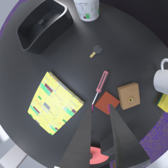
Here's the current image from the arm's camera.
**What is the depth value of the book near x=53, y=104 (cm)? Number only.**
23.5

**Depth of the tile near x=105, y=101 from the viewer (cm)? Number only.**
21.5

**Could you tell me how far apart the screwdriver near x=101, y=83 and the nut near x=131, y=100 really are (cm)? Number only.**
9.8

